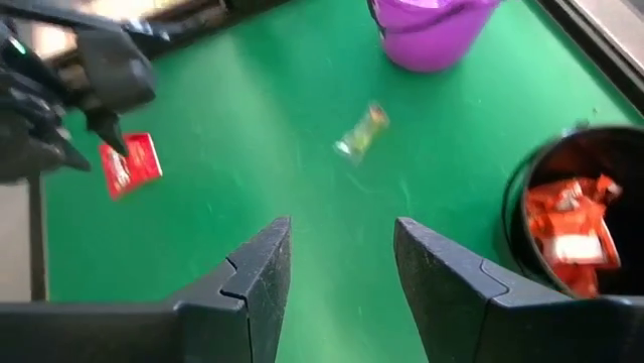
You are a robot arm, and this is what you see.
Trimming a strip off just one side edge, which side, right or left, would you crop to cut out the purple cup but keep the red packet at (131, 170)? Right
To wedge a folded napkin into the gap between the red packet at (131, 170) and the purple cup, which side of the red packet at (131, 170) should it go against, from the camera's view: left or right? Right
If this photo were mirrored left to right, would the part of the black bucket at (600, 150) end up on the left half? Yes
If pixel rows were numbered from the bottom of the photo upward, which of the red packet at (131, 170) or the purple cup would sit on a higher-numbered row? The purple cup
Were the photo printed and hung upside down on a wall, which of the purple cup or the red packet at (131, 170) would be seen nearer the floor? The purple cup
